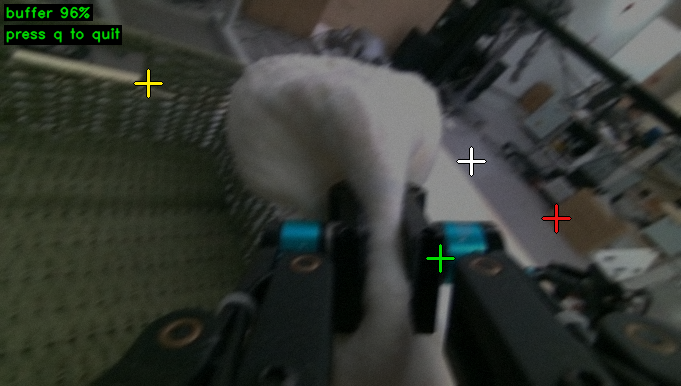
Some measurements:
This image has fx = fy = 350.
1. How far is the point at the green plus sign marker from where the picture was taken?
0.08 m
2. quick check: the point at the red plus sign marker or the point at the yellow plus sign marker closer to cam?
the point at the yellow plus sign marker
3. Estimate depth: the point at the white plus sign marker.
2.91 m
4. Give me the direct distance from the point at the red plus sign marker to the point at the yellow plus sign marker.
3.41 m
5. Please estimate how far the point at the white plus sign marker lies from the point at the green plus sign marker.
3.04 m
